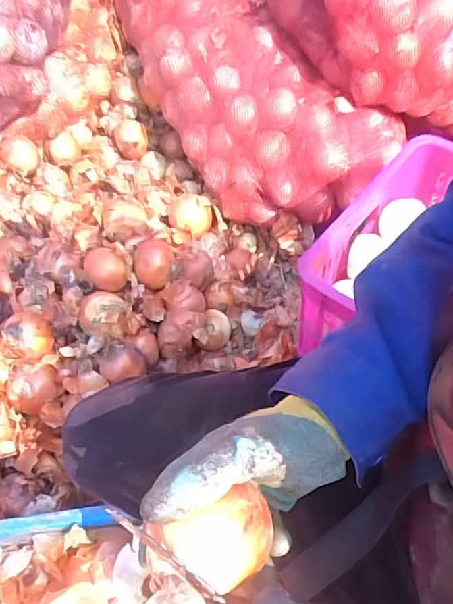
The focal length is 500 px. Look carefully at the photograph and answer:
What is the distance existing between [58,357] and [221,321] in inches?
11.16

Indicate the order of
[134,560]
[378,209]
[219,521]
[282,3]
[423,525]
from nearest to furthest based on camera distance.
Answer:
[219,521], [423,525], [134,560], [378,209], [282,3]

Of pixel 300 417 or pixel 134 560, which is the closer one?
pixel 300 417

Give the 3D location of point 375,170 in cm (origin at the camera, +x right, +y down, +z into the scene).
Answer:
(28.0, -22.2, 98.4)

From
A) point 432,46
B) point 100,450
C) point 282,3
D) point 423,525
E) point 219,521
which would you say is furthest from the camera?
point 282,3

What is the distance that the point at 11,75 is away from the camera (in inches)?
37.77

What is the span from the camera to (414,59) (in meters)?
0.91

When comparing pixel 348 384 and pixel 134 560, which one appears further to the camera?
pixel 134 560

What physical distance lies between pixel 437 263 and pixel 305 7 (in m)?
0.82

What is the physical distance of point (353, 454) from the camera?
310 millimetres

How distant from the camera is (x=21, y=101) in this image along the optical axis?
1.03 meters

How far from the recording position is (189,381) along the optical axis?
0.46m

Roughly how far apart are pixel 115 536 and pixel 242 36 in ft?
2.90

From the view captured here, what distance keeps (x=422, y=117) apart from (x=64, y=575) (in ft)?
3.19

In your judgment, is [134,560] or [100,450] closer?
[100,450]

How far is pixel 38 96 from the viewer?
1.03m

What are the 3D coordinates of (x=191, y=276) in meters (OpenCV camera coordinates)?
(-0.058, -0.027, 0.917)

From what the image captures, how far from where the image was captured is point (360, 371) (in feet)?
1.05

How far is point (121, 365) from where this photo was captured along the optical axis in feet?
2.58

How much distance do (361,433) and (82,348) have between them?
605 millimetres

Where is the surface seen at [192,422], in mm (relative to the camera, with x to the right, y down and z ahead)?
(-28, 109, 421)

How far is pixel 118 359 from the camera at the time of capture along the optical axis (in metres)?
0.79

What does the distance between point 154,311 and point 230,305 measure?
157 millimetres
